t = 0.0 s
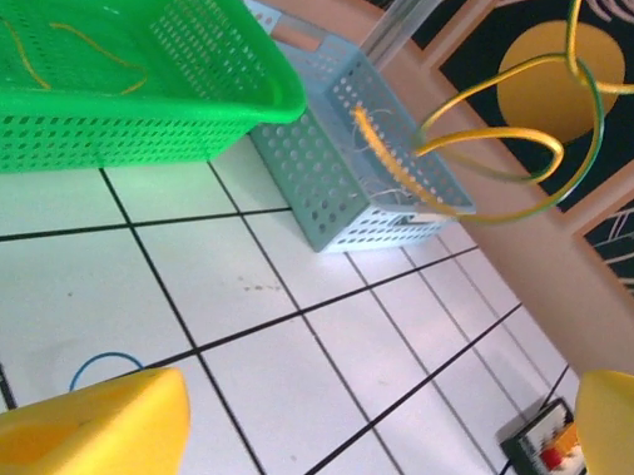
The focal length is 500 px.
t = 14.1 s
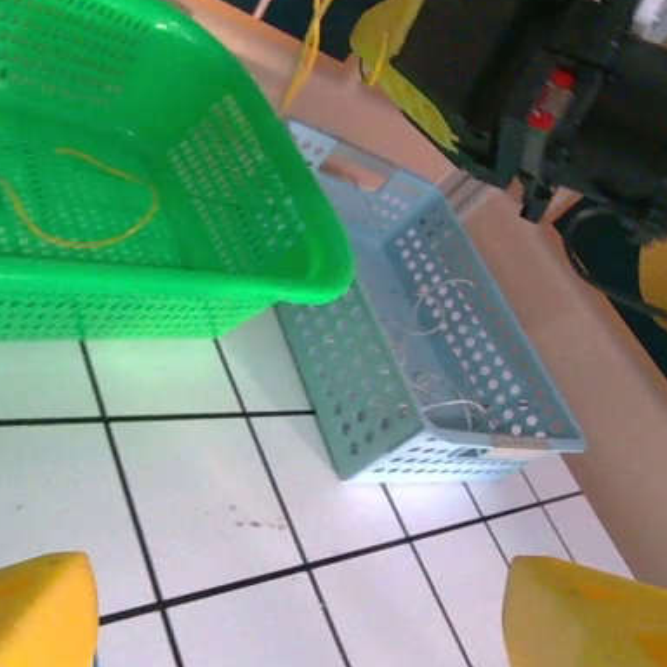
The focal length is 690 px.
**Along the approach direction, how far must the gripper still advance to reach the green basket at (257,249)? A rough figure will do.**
Around 38 cm.

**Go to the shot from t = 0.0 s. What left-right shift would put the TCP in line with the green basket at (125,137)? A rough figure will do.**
Left 16 cm.

